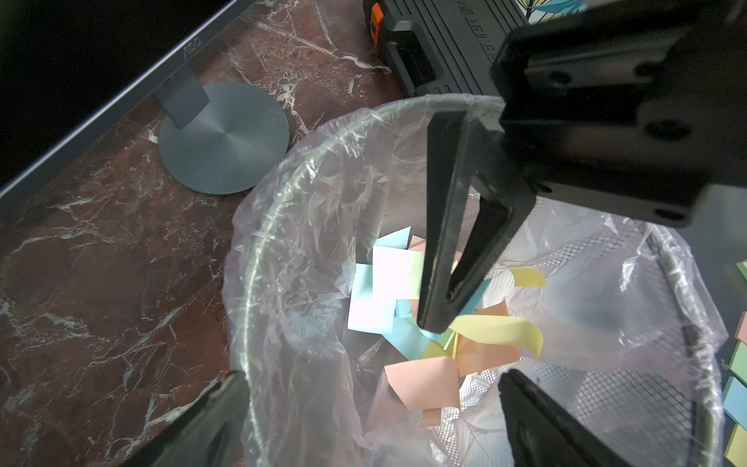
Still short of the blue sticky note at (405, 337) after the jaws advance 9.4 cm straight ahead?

yes

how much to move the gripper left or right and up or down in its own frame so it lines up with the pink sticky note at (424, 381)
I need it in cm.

The sideways and vertical offset from the gripper's axis to the pink sticky note at (424, 381) is 5.1 cm to the right and 15.3 cm down.

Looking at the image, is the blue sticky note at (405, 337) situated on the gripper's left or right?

To grasp the blue sticky note at (405, 337), the jaws have to slide right.

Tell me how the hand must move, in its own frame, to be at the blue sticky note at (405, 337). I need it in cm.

Measured from the fingertips in the end effector's frame, the blue sticky note at (405, 337) lies 3.7 cm to the right, 14.2 cm down and 14.8 cm forward.

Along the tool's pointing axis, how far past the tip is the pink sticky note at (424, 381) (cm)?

Along the gripper's pointing direction, the pink sticky note at (424, 381) lies ahead of the fingertips by 10.6 cm.

